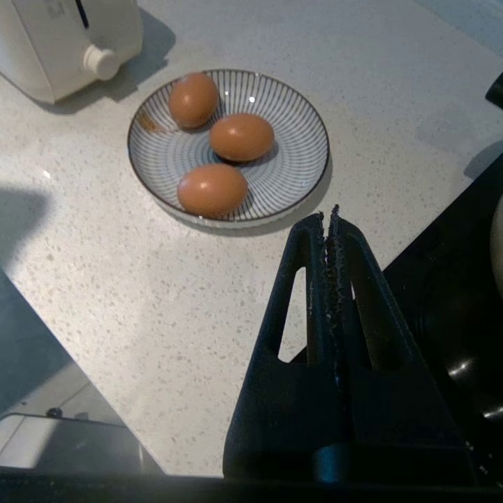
Test: the brown egg @ (242, 137) width greater than 3.4 centimeters?
A. No
B. Yes
B. Yes
What's the as-the-crow-flies distance from the striped bowl @ (168, 149) to the brown egg @ (242, 137)?
A. 8 centimeters
B. 4 centimeters
C. 16 centimeters
A. 8 centimeters
What depth does the camera see the white toaster @ (56, 44) at?
A. 125 centimeters
B. 227 centimeters
C. 38 centimeters
D. 69 centimeters
C. 38 centimeters
If I'm looking through this camera, how far away is the striped bowl @ (168, 149)?
A. 25 centimeters
B. 8 centimeters
C. 42 centimeters
D. 14 centimeters
C. 42 centimeters
what depth is the brown egg @ (242, 137) at
A. 39 centimeters
B. 61 centimeters
C. 25 centimeters
D. 94 centimeters
A. 39 centimeters
